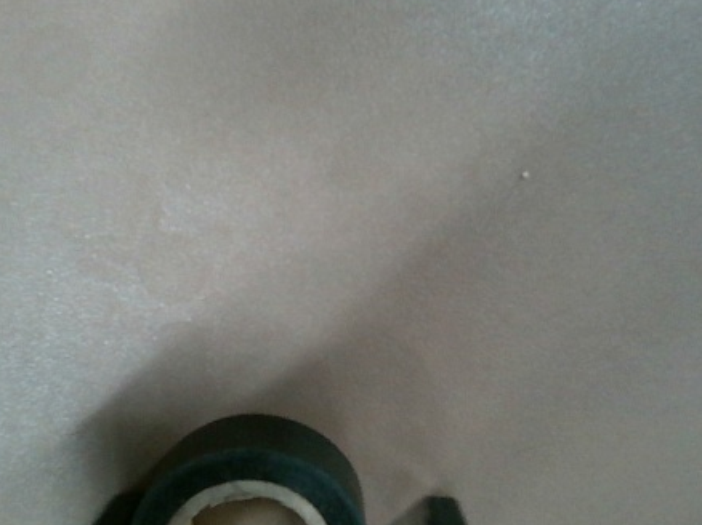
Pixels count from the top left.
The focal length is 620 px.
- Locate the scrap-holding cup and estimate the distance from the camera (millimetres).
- The camera can't see the scrap-holding cup from here.
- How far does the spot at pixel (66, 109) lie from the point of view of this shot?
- about 128 millimetres
